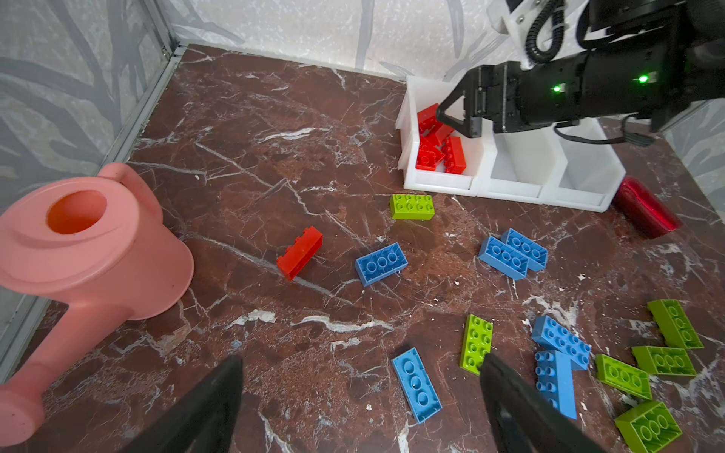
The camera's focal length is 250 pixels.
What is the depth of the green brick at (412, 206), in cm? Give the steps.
True span ≈ 6.9 cm
Opposite edges: (390, 206), (433, 207)
Span in the image = √((433 - 390)² + (207 - 206)²) = 43 px
Distance = focal length × true span / span in the image = 250 × 6.9 / 43 = 40.1 cm
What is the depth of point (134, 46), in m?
0.452
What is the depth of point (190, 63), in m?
0.465
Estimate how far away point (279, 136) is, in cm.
42.7
